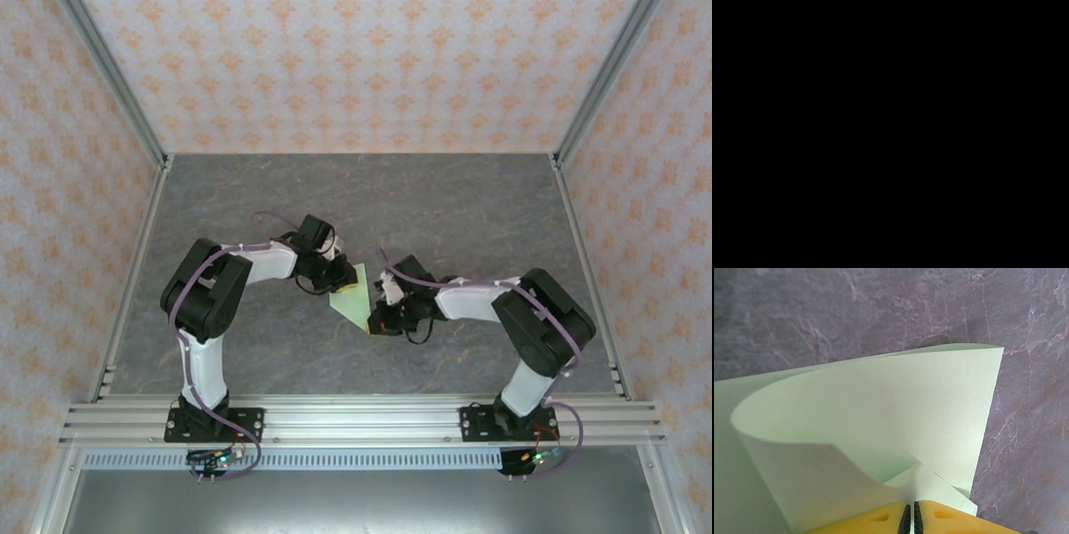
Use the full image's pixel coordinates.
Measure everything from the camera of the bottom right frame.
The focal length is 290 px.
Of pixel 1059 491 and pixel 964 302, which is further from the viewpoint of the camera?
pixel 1059 491

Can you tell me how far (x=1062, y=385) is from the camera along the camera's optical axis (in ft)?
0.467

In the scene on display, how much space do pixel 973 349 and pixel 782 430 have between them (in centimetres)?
5.8

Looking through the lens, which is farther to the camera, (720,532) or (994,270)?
(994,270)

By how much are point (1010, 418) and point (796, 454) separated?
0.293 feet

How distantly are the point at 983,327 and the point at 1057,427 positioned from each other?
0.104 meters

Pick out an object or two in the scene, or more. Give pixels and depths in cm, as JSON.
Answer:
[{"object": "paper", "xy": [881, 415], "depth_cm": 7.6}]

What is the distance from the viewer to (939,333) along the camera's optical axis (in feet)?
0.250

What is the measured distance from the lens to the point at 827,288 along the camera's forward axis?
0.178 feet

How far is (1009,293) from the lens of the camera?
0.294 feet

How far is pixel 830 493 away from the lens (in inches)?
2.89

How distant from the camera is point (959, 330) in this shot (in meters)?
0.080

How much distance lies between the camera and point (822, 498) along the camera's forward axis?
0.072m

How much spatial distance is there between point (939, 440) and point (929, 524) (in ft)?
0.099

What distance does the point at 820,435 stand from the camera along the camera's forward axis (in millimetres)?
67

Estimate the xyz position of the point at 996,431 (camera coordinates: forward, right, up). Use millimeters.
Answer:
(114, 43, -13)

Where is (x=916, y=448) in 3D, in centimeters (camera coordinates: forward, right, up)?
(8.8, 0.8, -1.5)

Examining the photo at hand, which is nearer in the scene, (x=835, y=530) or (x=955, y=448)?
(x=835, y=530)
